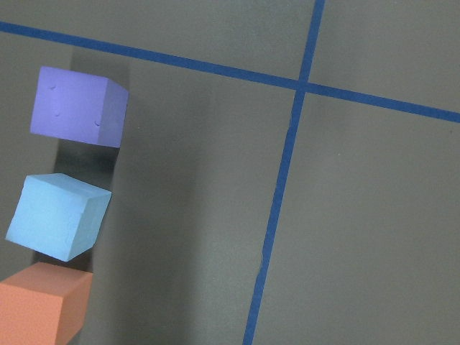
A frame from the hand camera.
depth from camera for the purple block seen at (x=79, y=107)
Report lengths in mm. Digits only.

290

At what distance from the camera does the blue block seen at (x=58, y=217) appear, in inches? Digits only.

11.3

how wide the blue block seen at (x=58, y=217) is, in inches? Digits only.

3.1

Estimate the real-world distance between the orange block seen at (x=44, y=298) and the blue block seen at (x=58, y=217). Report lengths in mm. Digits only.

70

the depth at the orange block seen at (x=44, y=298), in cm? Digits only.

28.2

